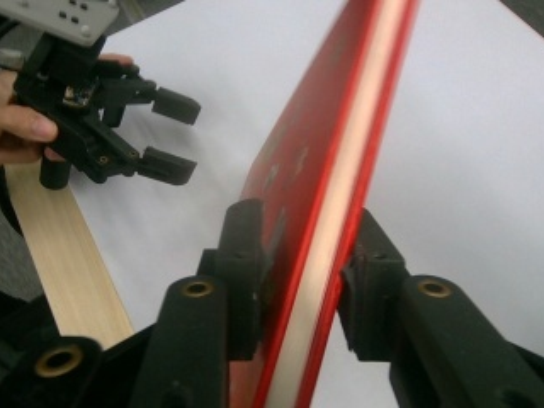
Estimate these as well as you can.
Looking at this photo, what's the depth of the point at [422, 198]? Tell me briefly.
Seen from the camera, the point at [422, 198] lies at a depth of 33.8cm.
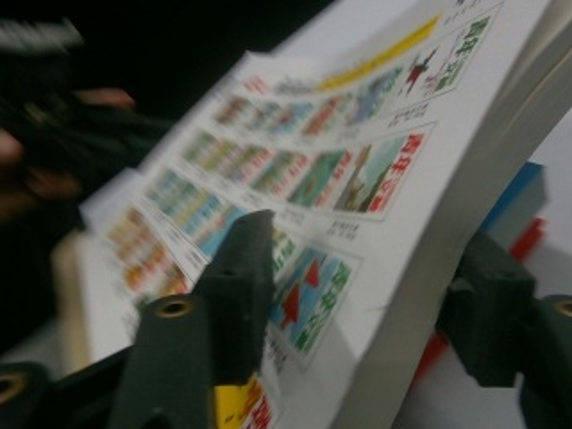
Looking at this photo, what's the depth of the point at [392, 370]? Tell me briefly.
Seen from the camera, the point at [392, 370] lies at a depth of 8.2cm.
